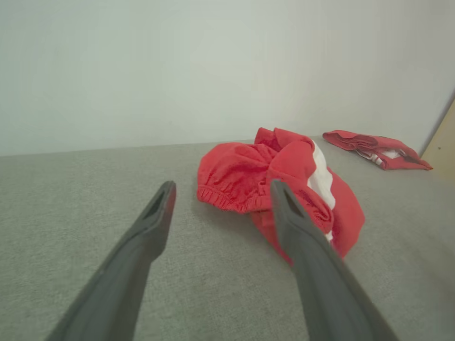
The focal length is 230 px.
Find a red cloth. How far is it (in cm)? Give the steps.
Location: (381, 149)
Opposite edges: (375, 162), (381, 136)
Apparent size = sqrt((381 - 375)^2 + (162 - 136)^2) = 27 px
Real size ≈ 5.6 cm
Depth = focal length * real size / apparent size = 230 * 5.6 / 27 = 47.7 cm
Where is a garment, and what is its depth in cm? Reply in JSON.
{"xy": [240, 166], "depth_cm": 25.3}
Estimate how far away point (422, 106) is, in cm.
96.0
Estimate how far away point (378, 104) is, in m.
0.852
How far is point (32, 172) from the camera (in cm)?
30.1
